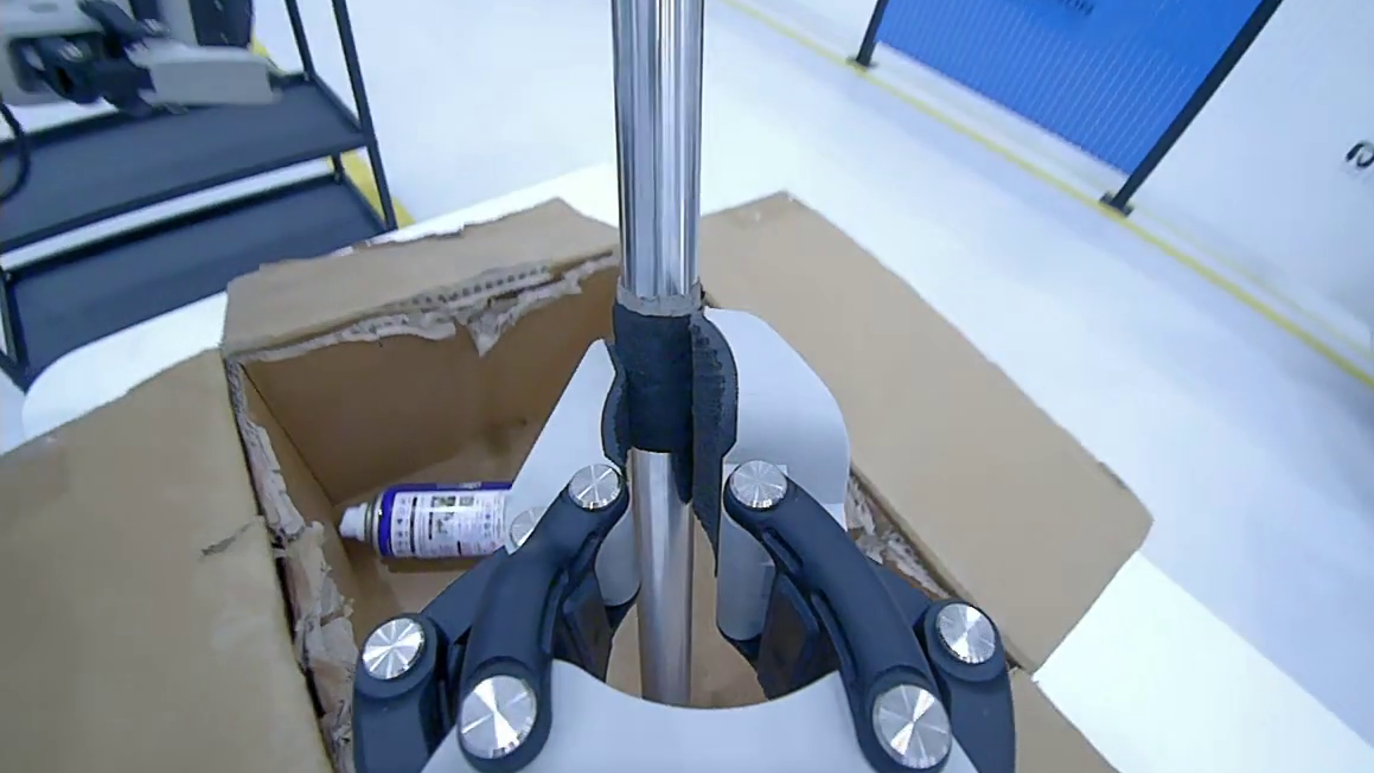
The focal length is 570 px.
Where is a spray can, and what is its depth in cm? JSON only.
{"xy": [434, 519], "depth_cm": 33.1}
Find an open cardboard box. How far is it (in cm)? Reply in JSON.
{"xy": [141, 461], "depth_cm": 22.0}
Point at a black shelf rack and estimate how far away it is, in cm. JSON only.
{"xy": [176, 122], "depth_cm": 109.3}
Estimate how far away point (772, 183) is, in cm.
204.0
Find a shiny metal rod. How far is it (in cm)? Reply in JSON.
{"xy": [654, 21], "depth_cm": 9.1}
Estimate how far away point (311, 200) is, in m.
1.421
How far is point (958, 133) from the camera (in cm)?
266.4
